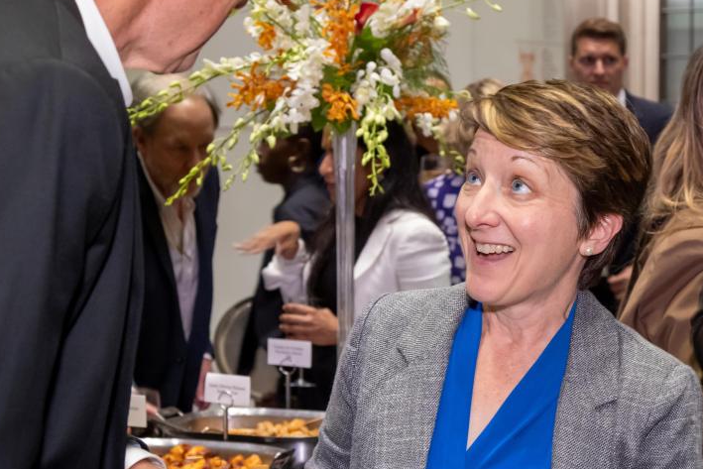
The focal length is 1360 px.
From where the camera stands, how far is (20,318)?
3.45 feet

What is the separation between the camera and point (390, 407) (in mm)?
1903

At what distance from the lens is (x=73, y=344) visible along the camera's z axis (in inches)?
46.5

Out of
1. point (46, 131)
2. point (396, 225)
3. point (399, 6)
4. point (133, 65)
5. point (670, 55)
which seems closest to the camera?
point (46, 131)

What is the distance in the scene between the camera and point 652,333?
2.86 meters

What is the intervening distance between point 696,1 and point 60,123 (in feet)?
53.3

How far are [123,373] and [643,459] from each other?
0.84m

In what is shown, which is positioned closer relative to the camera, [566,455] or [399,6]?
[566,455]

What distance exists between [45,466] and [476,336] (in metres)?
0.95

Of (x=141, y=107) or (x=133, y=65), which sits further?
(x=141, y=107)

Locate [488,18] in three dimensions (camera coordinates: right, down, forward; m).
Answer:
(0.82, -1.30, 8.15)

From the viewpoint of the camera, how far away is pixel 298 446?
10.2 feet

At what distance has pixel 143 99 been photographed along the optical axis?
3974 millimetres

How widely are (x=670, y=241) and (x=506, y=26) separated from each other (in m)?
5.71

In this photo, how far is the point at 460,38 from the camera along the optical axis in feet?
25.7

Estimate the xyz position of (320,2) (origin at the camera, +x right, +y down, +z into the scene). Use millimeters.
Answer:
(-71, -542, 3198)

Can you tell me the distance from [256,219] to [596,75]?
185 centimetres

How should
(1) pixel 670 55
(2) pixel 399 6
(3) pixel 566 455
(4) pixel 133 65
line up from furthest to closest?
1. (1) pixel 670 55
2. (2) pixel 399 6
3. (3) pixel 566 455
4. (4) pixel 133 65

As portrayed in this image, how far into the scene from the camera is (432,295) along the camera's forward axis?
2.08 m

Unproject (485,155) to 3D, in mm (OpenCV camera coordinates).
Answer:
(195, -116, 1975)

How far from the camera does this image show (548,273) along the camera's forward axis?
195 cm

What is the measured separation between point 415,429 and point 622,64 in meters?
5.25
